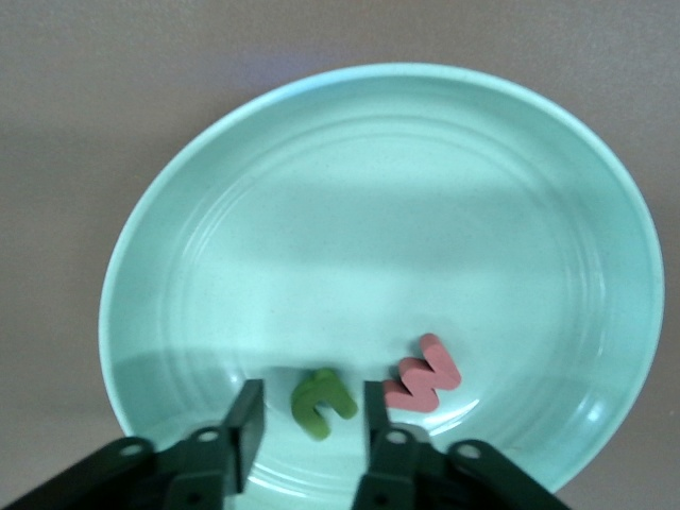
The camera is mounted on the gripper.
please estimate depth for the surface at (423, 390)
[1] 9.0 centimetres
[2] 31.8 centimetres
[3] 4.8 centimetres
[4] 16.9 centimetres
4
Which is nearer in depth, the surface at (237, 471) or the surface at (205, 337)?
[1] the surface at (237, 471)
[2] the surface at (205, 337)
1
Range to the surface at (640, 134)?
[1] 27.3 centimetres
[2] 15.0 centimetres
2
